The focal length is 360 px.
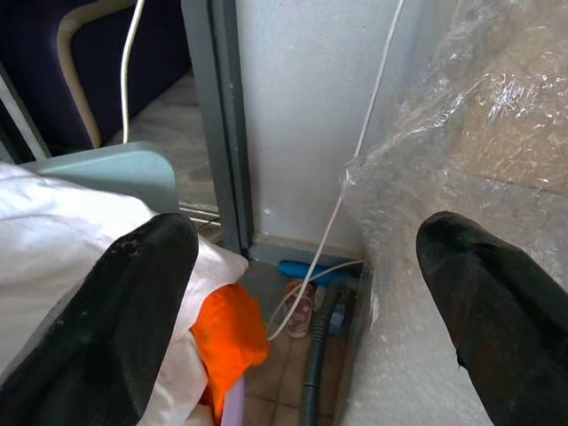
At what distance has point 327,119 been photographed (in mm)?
770

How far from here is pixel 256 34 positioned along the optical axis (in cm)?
68.6

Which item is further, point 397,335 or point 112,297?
point 397,335

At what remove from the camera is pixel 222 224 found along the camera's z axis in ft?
3.190

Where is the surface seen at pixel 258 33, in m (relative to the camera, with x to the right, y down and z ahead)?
(-0.055, -0.339, 0.684)

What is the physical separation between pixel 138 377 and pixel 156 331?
10 millimetres

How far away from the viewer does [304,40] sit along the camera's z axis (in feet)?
2.212

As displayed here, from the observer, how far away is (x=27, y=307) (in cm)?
25.3

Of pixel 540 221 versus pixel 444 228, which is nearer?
pixel 444 228

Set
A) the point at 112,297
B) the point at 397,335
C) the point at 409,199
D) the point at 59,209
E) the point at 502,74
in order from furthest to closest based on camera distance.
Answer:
1. the point at 59,209
2. the point at 397,335
3. the point at 409,199
4. the point at 502,74
5. the point at 112,297

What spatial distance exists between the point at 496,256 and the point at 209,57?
701 millimetres

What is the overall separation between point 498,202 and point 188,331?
0.234 meters

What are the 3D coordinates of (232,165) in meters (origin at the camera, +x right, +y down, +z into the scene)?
(-0.130, -0.111, 0.852)

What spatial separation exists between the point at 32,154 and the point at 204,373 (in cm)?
120.6

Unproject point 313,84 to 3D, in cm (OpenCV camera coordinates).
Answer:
(5.2, -25.6, 72.8)

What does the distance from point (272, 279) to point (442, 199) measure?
882 mm

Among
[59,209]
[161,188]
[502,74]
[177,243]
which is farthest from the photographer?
[161,188]

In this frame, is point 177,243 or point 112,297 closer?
point 112,297

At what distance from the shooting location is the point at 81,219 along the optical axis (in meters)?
0.331

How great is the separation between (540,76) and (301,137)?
0.706 metres

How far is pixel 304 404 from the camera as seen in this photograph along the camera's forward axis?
2.609 ft

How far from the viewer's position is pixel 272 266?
1033 mm

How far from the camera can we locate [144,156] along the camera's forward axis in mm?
397
